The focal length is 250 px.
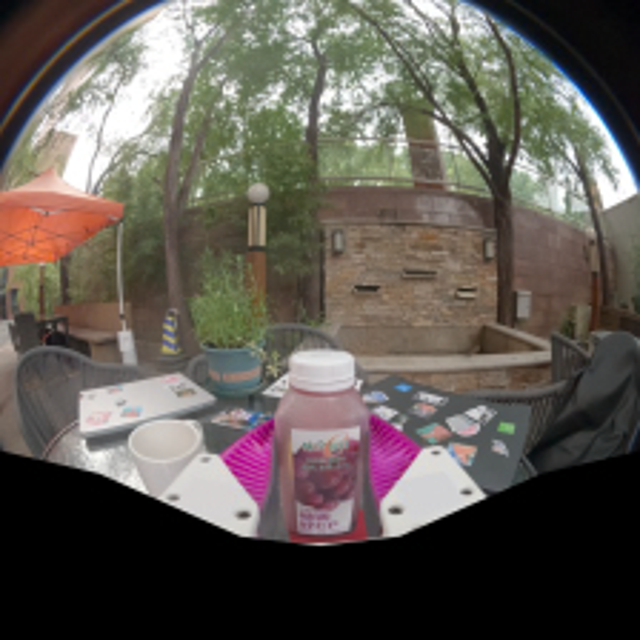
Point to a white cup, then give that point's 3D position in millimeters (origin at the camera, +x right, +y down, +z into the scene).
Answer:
(164, 447), at (-174, 142, 206)

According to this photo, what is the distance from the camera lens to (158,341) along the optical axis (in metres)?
3.088

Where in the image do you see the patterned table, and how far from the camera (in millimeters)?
(458, 424), 332 millimeters

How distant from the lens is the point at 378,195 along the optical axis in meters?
2.909

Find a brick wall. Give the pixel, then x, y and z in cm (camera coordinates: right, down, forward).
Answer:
(401, 272), at (101.7, -58.3, 304.0)

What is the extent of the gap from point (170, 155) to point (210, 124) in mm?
761

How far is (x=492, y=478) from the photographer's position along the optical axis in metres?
0.189

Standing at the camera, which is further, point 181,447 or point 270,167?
point 270,167

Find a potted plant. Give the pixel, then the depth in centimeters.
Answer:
(230, 361), 50.3 centimeters

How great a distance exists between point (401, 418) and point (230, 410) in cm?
32.6

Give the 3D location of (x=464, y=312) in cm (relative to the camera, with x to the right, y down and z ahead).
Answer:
(197.6, -8.0, 305.9)

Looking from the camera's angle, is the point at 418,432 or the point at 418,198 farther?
the point at 418,198

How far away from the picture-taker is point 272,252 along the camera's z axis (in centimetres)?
273.7

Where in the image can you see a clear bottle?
[321, 452]

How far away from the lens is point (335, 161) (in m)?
2.858

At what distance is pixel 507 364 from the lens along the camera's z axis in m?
1.447

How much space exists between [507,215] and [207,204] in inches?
161.17

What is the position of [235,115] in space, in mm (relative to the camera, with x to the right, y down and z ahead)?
(-1229, -2903, 2480)

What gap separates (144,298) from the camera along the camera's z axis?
116.32 inches

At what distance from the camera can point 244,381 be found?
0.526m

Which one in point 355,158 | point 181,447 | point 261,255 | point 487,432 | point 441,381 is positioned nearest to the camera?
point 181,447

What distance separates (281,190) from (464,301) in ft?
9.112
